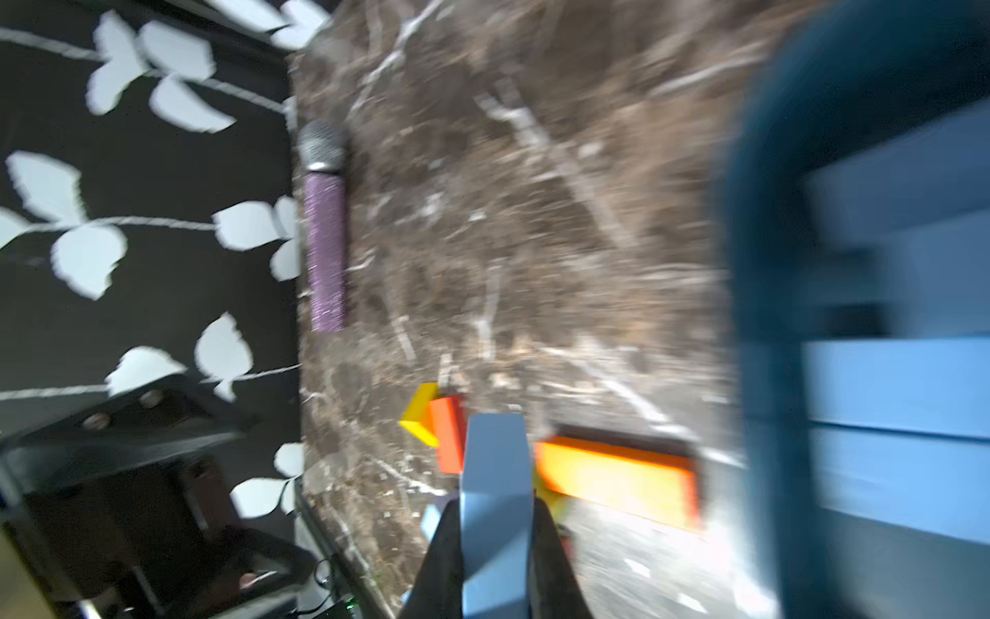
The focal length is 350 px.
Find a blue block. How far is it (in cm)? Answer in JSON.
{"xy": [496, 480], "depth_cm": 7.4}
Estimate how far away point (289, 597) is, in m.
0.16
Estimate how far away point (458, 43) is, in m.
0.28
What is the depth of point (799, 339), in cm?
13.3
